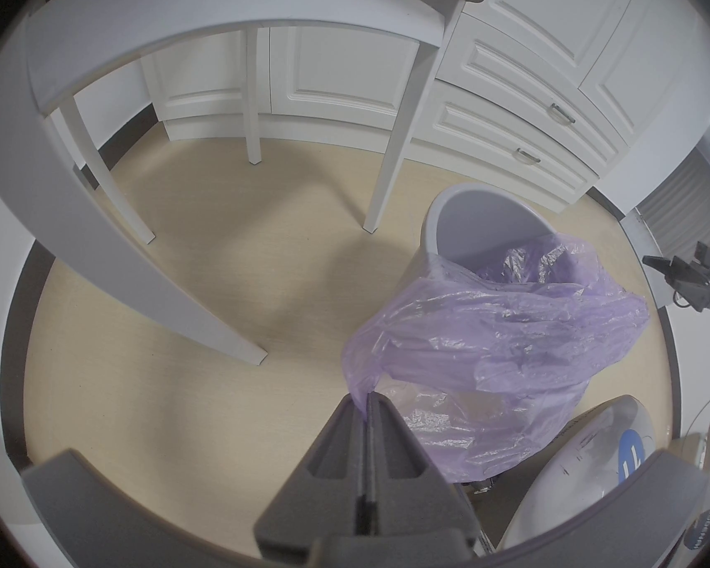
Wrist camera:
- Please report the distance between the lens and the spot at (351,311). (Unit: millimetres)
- 373mm
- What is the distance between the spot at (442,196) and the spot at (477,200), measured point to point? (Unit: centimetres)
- 6.7cm
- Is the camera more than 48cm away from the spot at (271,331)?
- nope
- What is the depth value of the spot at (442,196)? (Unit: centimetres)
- 17.9cm
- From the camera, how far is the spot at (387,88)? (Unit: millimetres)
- 420mm
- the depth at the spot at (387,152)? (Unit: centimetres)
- 29.6cm
